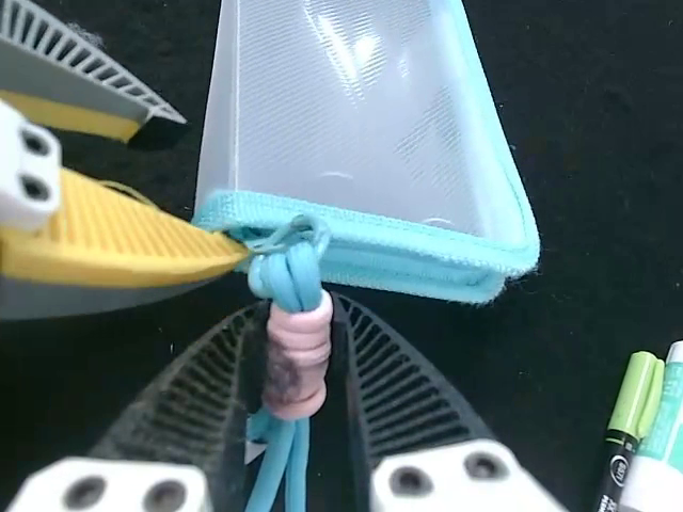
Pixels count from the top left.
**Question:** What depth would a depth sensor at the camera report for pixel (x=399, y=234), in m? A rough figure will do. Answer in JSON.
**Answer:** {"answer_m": 0.15}

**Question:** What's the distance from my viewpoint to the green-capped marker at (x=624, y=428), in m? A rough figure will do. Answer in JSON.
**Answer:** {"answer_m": 0.21}

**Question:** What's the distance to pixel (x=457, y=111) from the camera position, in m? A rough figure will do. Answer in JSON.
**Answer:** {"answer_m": 0.23}

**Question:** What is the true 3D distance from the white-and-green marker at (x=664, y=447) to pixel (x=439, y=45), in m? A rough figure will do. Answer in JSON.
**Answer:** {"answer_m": 0.21}

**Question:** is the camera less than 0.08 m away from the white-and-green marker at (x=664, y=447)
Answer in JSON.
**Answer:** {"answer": false}

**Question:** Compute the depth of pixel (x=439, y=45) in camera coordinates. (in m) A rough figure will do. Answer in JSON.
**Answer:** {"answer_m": 0.26}

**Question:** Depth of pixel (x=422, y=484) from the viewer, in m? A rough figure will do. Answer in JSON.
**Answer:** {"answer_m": 0.08}

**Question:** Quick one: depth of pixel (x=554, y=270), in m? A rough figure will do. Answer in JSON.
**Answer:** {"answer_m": 0.23}

